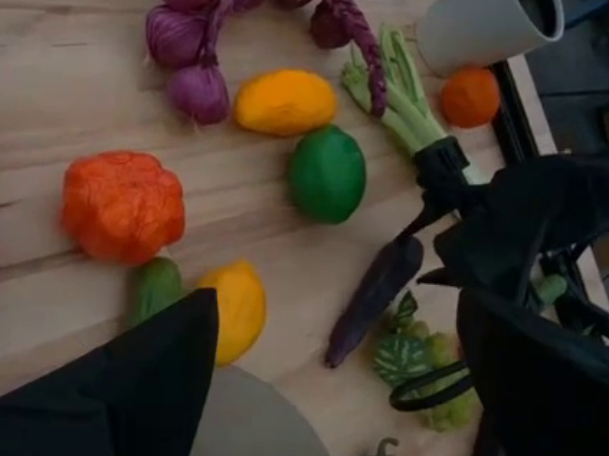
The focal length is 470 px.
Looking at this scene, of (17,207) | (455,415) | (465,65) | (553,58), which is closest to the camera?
(17,207)

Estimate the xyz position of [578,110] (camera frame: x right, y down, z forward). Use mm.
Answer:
(1620, -699, 2756)

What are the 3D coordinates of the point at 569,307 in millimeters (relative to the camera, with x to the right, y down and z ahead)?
(386, 116, 678)

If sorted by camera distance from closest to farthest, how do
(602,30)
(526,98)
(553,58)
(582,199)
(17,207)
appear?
(582,199), (17,207), (526,98), (553,58), (602,30)

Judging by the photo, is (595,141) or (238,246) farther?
(595,141)

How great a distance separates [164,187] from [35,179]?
8.9cm

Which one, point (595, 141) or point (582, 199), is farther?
point (595, 141)

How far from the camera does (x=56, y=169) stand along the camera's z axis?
12.54 inches

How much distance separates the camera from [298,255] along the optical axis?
427mm

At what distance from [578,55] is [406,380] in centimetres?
362.9

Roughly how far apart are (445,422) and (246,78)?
0.375m

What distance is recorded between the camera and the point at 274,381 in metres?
0.385

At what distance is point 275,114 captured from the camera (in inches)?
15.25

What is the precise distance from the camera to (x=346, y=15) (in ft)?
1.500

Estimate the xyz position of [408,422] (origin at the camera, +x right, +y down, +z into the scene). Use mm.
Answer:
(104, 195, 466)

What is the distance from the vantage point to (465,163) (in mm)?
418

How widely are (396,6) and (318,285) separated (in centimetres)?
40.0

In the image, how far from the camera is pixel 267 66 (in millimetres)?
451

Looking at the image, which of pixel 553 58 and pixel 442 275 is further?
pixel 553 58

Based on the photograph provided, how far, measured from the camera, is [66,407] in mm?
54

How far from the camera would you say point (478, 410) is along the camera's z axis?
1.754 ft

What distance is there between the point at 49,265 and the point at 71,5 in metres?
0.198

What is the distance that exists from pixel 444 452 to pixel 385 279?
199 millimetres
